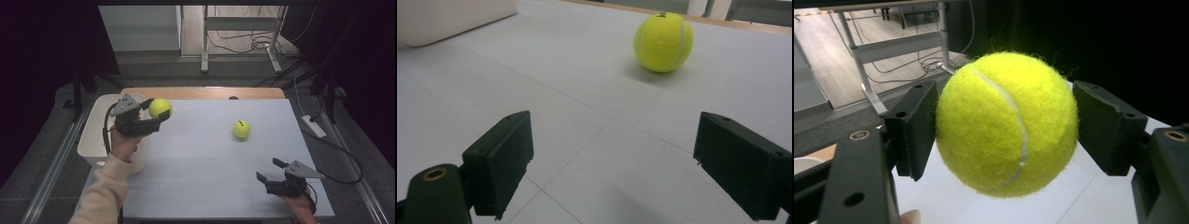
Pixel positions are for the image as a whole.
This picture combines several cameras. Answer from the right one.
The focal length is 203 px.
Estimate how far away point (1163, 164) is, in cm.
6.1
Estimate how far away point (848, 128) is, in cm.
137.7
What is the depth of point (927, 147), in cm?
9.2
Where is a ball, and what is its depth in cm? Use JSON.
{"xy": [1006, 124], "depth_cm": 8.0}
